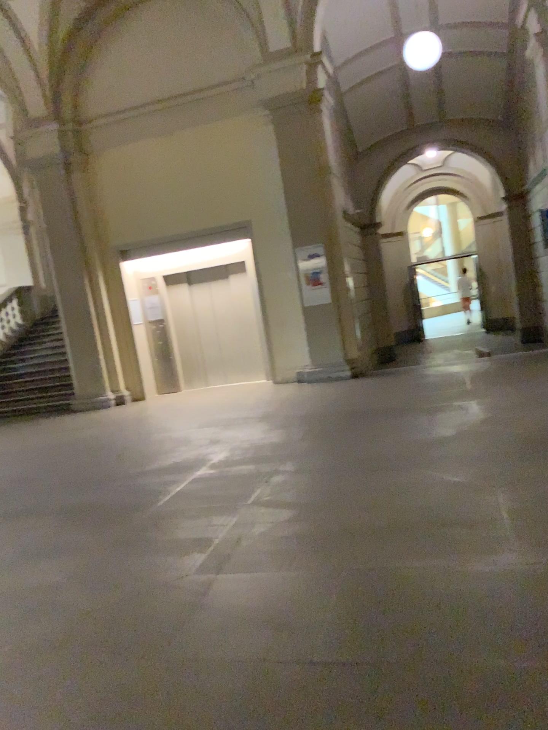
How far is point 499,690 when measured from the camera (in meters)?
1.91

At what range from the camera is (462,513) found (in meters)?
3.33

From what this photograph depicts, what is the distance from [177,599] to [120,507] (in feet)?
5.55

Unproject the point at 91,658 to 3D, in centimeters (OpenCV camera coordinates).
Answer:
(-74, 120, 245)

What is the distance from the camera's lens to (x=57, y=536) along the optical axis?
157 inches

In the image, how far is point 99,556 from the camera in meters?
3.53

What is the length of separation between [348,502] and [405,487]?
0.40 metres

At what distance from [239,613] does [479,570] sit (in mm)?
1069

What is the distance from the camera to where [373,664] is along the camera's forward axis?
6.98 ft

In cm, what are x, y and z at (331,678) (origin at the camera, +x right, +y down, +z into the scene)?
(19, 109, 209)

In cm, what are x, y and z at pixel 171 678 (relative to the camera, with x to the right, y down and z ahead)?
(-38, 117, 223)

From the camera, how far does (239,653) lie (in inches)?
91.4

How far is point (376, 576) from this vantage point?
2754 mm

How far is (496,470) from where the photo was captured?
154 inches

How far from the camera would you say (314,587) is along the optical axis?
8.99 ft

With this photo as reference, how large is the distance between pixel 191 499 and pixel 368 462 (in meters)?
1.35
